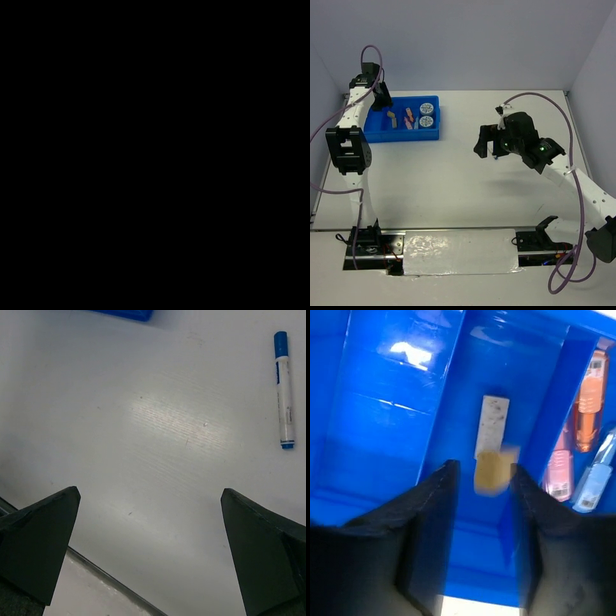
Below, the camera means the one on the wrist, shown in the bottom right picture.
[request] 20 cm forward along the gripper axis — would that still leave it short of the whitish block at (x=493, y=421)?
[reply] No
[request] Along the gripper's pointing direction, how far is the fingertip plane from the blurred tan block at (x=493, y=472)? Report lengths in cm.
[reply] ~5.3 cm
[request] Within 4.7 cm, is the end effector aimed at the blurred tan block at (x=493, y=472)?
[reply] No
